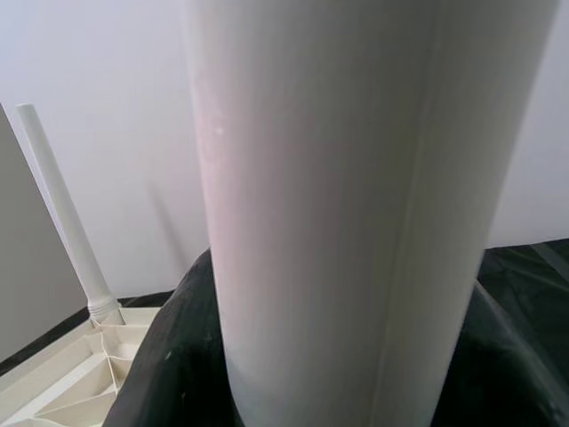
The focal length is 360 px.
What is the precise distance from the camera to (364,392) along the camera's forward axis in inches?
2.35

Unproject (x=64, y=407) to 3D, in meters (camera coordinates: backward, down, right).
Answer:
(-0.395, 0.218, -0.242)

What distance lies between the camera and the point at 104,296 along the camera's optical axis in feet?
2.11

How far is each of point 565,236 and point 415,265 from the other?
565 mm

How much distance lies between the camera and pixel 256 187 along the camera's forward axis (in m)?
0.06

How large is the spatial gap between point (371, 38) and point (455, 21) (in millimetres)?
10

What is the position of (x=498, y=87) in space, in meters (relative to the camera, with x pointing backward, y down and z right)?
(-0.049, -0.017, 0.029)

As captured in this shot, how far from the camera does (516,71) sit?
4.9 centimetres

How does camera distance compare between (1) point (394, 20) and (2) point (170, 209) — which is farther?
(2) point (170, 209)

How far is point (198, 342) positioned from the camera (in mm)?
58

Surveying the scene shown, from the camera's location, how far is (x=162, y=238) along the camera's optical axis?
2.111ft

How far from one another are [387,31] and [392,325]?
0.147 ft

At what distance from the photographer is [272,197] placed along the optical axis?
55 mm

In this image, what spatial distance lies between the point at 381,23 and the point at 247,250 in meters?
0.04

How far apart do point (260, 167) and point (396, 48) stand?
2.4 centimetres

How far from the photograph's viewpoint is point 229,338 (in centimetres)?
6.0

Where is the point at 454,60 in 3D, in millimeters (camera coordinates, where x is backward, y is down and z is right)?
(-46, -19, 22)

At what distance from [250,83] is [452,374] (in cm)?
5.9

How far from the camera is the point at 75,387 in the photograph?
43.6cm

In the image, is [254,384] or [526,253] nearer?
[254,384]

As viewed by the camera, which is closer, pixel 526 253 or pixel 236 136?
pixel 236 136
